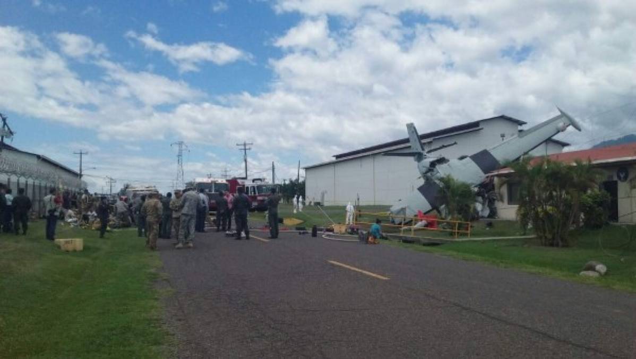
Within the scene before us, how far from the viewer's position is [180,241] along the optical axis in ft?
57.9

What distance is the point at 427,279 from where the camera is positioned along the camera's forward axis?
11.4m

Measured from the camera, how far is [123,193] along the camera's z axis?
54.0 meters

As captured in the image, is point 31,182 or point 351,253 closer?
point 351,253

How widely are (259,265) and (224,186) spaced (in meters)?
31.0

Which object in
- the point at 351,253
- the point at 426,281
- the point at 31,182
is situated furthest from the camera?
the point at 31,182

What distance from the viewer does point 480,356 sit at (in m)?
5.95

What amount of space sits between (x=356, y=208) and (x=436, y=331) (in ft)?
124

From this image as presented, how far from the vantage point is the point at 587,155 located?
95.6 ft

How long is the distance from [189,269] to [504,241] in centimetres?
1409

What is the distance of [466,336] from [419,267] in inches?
269

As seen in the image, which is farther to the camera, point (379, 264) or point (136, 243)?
point (136, 243)

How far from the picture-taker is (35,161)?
61.8 metres

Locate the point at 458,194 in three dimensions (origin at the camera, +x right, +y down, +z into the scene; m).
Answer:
(6.66, 0.70, 27.47)

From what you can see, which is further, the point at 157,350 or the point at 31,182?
the point at 31,182

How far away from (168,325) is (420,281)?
17.4ft

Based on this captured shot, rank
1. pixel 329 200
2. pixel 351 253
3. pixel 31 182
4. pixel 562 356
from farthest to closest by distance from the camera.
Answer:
pixel 329 200, pixel 31 182, pixel 351 253, pixel 562 356

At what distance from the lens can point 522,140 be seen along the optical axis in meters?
35.9

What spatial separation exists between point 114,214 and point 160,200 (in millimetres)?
11570

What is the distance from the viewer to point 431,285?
1060cm

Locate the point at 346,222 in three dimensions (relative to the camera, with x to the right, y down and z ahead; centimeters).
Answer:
(159, 238, 3259)

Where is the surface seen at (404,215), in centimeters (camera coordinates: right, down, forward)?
(479, 196, 3212)

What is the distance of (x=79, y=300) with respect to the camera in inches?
376
